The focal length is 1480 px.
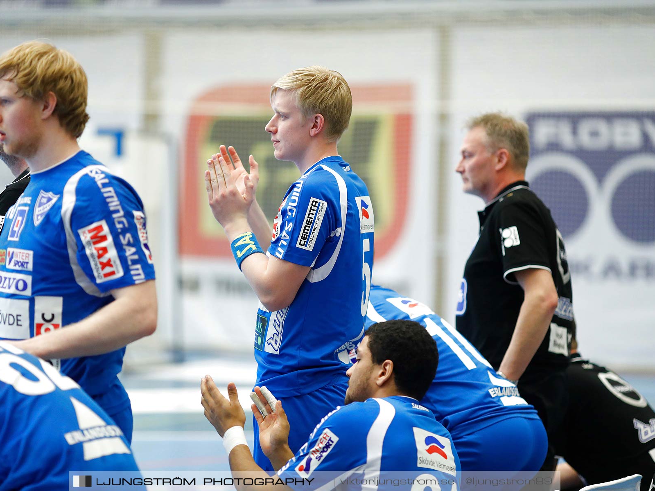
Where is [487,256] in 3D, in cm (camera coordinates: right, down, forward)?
(86, 6, 796)

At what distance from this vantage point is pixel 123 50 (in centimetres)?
2583

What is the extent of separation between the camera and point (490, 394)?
650 cm

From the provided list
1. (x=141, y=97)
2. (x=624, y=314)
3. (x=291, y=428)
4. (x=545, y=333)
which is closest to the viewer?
(x=291, y=428)

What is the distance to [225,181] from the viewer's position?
5.83 meters

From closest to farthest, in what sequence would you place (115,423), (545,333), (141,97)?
(115,423) → (545,333) → (141,97)

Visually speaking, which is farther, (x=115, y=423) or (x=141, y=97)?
(x=141, y=97)

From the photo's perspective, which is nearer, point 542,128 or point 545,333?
point 545,333

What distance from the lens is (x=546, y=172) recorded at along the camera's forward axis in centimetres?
2153

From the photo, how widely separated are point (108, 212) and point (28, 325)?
453 millimetres

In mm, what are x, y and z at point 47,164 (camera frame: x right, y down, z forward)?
(-925, -269, 4894)

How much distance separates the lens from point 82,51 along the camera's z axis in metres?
26.0

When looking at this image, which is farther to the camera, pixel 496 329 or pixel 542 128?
pixel 542 128

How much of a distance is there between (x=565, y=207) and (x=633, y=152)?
4.01 ft

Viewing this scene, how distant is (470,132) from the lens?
27.9ft

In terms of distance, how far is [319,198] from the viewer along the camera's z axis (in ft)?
18.3

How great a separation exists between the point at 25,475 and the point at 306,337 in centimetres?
204

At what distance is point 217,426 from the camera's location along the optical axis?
568 centimetres

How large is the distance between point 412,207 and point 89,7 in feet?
26.0

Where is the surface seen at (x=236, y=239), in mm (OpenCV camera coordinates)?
(-355, -25, 5743)

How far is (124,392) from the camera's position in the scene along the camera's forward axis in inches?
203

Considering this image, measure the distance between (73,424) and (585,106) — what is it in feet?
59.6

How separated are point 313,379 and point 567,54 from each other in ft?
58.3
